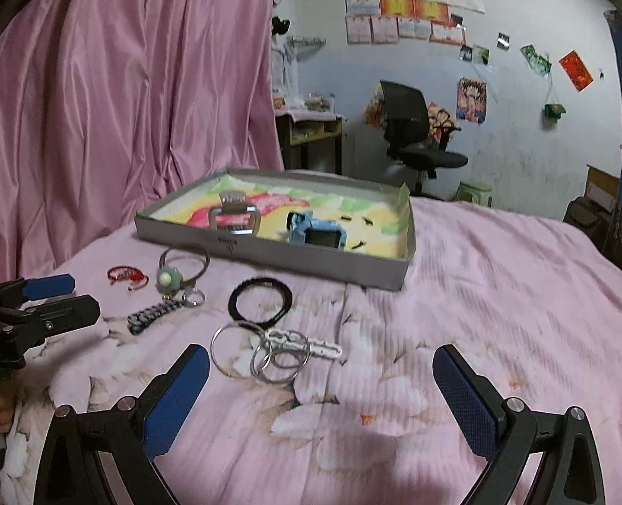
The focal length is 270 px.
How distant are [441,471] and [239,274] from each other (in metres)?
0.230

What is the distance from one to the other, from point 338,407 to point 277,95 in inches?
72.66

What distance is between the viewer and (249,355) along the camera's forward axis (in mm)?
173

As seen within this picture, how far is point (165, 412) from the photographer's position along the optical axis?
0.063 m

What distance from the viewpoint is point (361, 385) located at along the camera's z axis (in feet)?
0.488

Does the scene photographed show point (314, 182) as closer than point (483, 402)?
No

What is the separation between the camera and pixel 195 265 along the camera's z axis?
259 mm

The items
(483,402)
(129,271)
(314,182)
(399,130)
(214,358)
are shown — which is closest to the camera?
(483,402)

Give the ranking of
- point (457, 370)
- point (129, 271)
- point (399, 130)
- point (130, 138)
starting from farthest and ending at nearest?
point (399, 130) > point (130, 138) > point (129, 271) > point (457, 370)

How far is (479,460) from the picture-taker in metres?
0.090

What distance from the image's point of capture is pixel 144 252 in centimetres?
27.8

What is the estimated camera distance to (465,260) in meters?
0.289

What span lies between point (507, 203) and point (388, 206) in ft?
6.750

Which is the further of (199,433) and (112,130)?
(112,130)

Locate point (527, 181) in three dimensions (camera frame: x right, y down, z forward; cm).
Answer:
(179.2, -63.2, 161.0)

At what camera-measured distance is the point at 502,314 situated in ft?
0.649

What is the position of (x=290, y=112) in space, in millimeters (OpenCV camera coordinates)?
(-81, -542, 925)

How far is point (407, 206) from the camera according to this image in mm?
366

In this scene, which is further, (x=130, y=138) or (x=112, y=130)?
(x=130, y=138)

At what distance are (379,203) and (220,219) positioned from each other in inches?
10.27

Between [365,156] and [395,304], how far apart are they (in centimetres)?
204.6

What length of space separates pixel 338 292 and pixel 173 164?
845 millimetres

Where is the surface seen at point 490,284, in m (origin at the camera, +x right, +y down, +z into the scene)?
(0.199, 0.032, 0.245)
